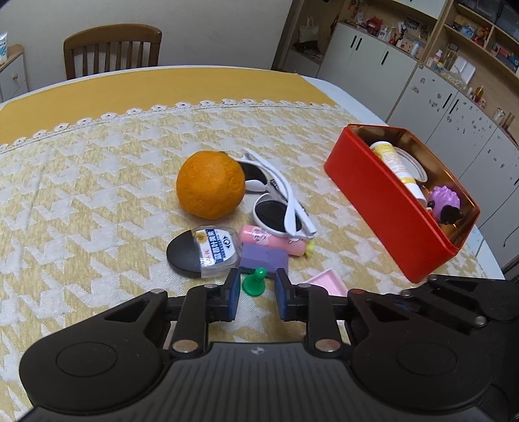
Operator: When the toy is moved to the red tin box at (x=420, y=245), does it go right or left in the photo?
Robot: right
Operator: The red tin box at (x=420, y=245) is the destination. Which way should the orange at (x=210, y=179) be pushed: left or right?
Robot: right
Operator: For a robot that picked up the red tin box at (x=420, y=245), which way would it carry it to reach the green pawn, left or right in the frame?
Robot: left
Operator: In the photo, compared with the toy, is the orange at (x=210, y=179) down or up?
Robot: up
